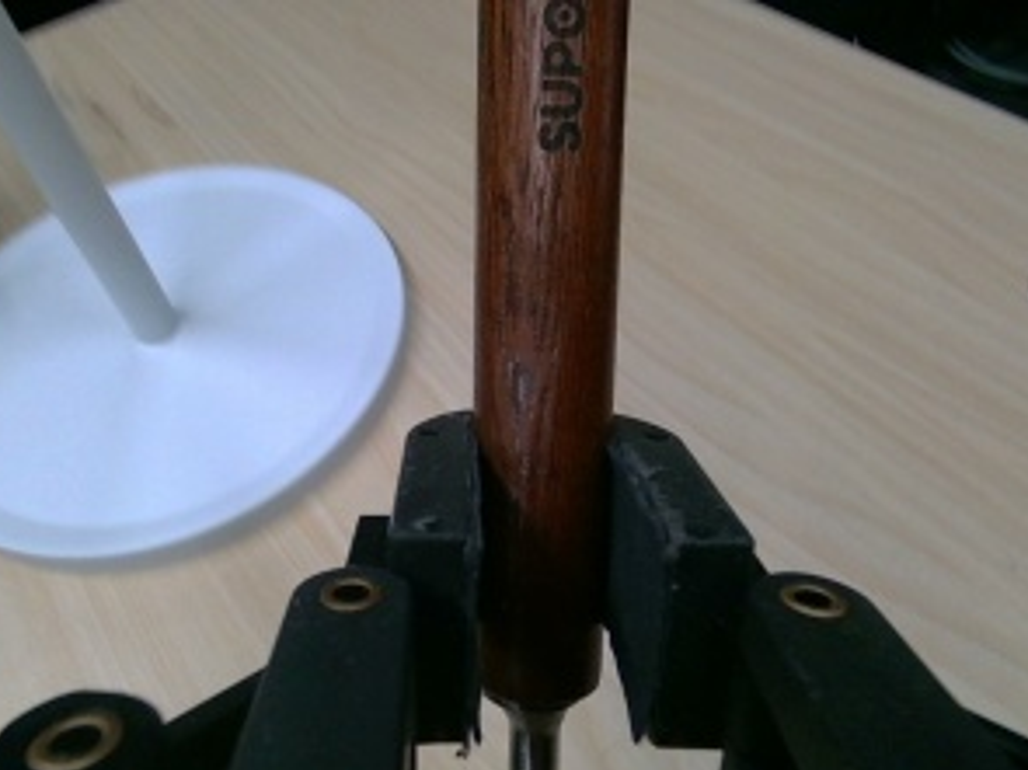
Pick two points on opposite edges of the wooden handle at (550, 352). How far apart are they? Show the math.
Actual span ≈ 1.5 cm
Opposite edges: (475, 349), (611, 355)
Span in pixels = sqrt((611 - 475)^2 + (355 - 349)^2) = 136 px
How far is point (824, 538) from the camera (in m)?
0.250
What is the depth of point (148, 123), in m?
0.425
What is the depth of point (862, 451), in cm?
26.7
